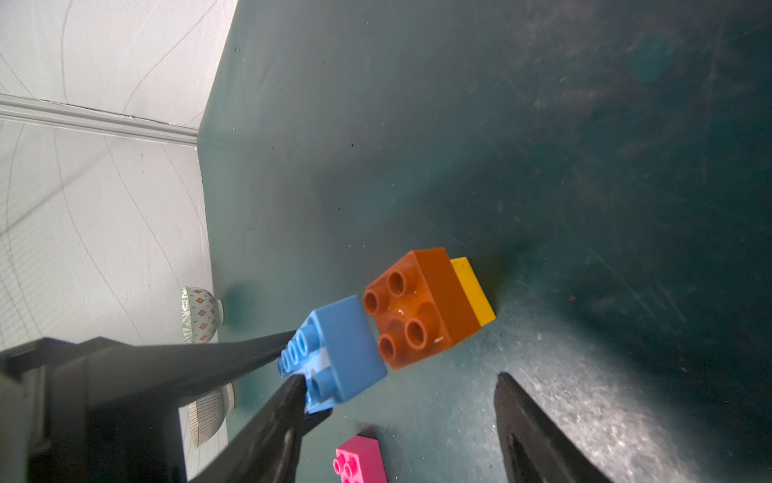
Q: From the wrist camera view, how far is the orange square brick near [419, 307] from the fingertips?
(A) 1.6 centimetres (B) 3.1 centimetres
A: B
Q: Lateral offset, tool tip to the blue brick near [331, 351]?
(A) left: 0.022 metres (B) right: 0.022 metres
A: A
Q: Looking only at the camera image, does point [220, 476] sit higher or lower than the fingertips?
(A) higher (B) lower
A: B
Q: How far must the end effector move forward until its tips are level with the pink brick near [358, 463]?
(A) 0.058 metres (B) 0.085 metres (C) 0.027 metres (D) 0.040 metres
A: D
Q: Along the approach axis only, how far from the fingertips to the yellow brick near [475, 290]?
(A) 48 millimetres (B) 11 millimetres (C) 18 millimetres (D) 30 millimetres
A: A
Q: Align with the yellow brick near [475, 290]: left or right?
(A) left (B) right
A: B
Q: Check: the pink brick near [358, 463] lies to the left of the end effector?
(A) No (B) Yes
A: B
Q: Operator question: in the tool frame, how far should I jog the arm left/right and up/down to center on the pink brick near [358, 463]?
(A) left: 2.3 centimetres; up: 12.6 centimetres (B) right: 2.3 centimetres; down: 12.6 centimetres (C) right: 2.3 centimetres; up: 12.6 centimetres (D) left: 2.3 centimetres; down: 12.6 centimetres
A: D
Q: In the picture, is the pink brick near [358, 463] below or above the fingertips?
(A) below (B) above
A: A
